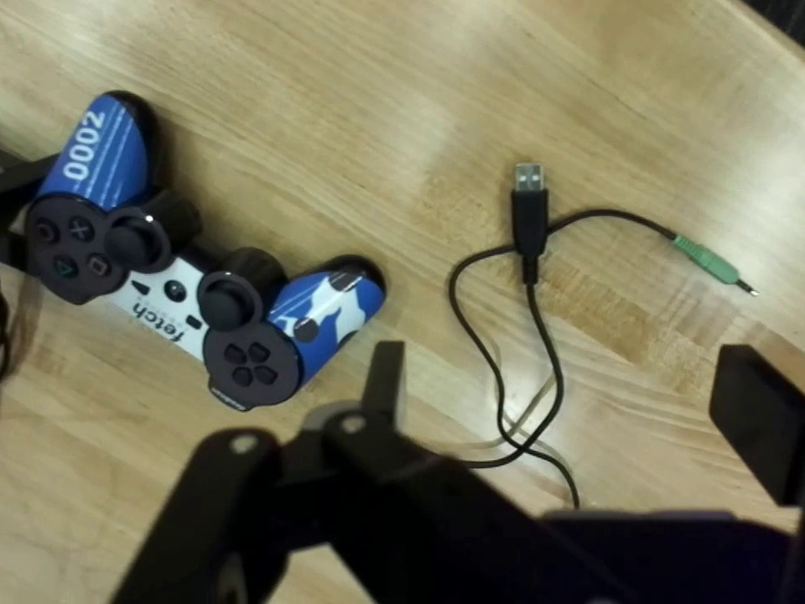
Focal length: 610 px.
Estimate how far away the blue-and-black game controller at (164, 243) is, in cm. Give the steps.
Physical size ~ 14.1 cm
Edges: (54, 165), (329, 359)
Size in pixels = sqrt((329 - 54)**2 + (359 - 165)**2) = 337 px
Depth = focal length * physical size / size in pixels = 610 * 14.1 / 337 = 25.5 cm
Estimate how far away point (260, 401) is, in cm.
28.5
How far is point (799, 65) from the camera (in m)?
0.263
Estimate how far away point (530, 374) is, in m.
0.319
